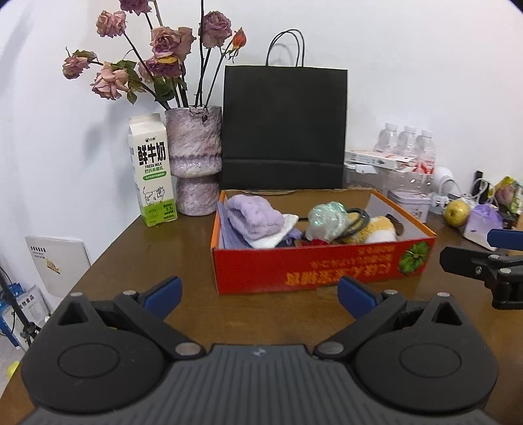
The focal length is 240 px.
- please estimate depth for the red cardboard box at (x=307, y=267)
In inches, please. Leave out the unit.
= 11.5
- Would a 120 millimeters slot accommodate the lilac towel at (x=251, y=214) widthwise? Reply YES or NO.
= YES
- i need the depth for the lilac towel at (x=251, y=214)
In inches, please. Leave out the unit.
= 13.0
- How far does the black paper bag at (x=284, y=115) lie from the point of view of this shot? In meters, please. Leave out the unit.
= 0.453
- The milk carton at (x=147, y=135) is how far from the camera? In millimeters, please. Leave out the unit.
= 422
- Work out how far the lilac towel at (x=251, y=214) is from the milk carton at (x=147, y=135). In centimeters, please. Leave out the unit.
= 27.6
